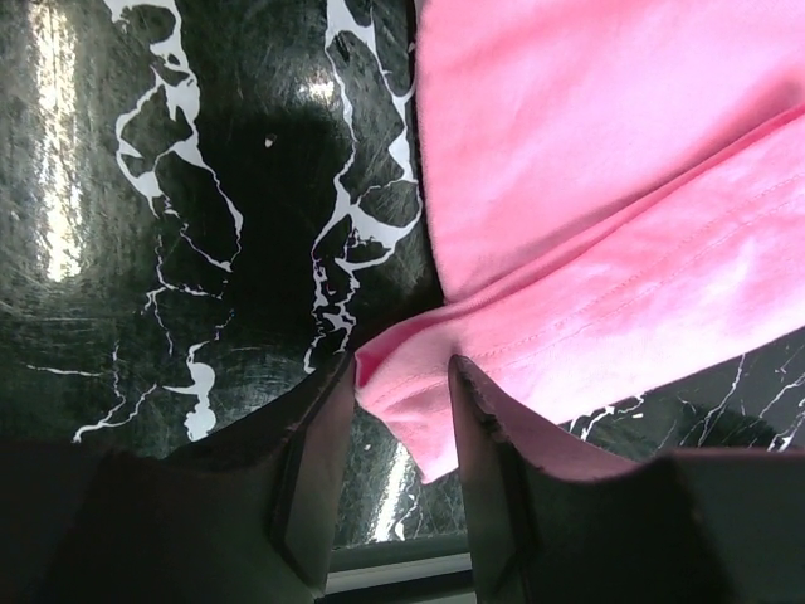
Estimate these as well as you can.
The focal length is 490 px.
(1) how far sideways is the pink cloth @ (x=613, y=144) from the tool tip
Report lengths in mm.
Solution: 61mm to the right
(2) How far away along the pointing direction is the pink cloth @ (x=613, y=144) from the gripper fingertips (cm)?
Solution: roughly 4.4cm
